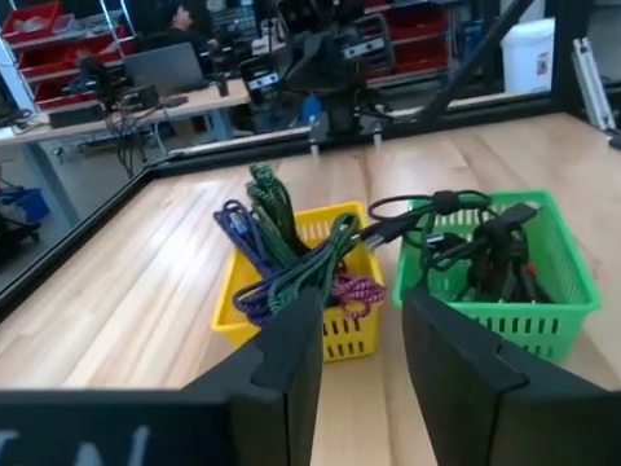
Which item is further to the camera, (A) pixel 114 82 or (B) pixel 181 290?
(A) pixel 114 82

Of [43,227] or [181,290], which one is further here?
[43,227]

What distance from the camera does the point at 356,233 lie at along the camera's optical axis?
33.5cm

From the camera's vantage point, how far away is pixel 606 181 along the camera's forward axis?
44.4cm

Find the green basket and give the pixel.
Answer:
(531, 311)

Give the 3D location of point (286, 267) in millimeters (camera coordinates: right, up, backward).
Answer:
(-17, -24, -298)

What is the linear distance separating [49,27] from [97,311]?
17.271ft

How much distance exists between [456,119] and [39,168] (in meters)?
2.673

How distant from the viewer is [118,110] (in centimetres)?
203.5

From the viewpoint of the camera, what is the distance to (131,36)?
444.8 cm

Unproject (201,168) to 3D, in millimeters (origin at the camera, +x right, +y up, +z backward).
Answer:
(-197, 116, -767)

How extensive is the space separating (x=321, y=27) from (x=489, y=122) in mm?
365

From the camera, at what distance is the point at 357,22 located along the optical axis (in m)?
0.443

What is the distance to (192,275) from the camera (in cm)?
44.6

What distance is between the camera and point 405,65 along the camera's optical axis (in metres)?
4.001

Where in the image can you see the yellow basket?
[229, 315]

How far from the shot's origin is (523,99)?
70.6 centimetres

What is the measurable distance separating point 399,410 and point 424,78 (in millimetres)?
4435

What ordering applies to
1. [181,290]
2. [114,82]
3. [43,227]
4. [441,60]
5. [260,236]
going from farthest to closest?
[441,60]
[43,227]
[114,82]
[181,290]
[260,236]
